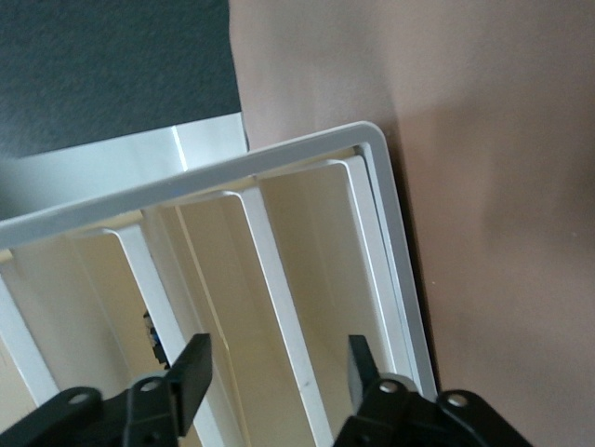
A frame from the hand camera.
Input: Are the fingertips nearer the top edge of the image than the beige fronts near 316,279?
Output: No.
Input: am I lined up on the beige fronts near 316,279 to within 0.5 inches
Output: no
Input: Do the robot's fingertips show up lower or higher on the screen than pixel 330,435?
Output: Higher.
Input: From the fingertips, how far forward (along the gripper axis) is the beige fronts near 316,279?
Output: About 3.6 inches.
